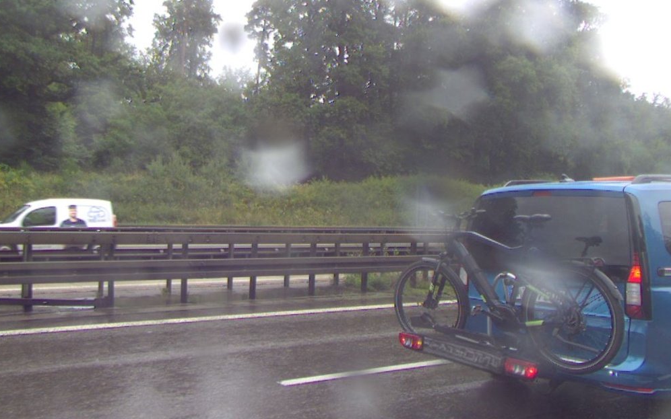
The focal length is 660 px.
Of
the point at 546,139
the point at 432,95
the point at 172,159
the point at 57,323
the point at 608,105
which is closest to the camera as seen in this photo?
the point at 57,323

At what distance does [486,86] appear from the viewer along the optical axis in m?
60.7

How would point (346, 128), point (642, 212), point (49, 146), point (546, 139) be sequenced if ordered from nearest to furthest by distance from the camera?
1. point (642, 212)
2. point (49, 146)
3. point (346, 128)
4. point (546, 139)

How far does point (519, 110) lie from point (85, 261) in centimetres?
6235

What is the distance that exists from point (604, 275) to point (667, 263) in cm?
89

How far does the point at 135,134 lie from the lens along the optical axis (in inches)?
1946

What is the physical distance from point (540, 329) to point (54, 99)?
53.1 metres

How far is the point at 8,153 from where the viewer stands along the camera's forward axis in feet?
135

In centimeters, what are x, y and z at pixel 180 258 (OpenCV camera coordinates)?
(-255, 78, 1063)

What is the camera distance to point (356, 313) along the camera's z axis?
18.4ft

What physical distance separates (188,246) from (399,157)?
48421mm

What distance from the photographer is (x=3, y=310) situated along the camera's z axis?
900 centimetres

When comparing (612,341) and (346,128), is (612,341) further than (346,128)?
No

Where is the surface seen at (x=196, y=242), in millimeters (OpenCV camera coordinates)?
(-2797, 638, 13074)

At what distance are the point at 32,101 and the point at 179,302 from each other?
37.9 meters

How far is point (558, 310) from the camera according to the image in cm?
477

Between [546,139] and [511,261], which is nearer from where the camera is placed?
[511,261]

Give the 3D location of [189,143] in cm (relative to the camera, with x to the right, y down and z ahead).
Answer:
(-1138, -494, 5059)

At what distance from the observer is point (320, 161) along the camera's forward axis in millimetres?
64884

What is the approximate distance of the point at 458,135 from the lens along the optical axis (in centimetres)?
6239

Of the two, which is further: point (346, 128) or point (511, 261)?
point (346, 128)

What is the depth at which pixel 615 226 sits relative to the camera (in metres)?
4.53

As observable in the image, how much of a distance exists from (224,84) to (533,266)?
5237 cm
